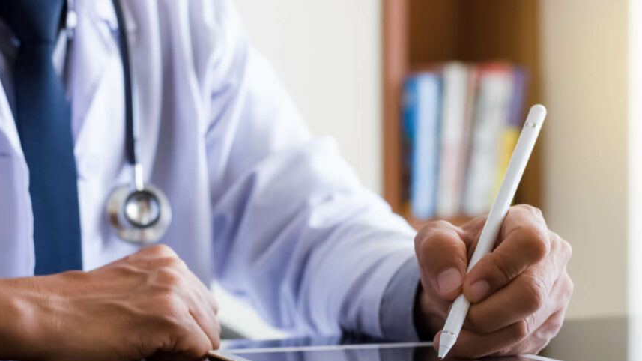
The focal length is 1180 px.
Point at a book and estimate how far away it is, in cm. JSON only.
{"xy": [453, 135], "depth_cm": 175.0}
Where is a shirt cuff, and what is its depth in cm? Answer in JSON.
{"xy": [401, 303], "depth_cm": 90.0}
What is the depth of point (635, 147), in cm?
182.8
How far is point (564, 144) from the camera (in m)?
1.90
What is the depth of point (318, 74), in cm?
172.4
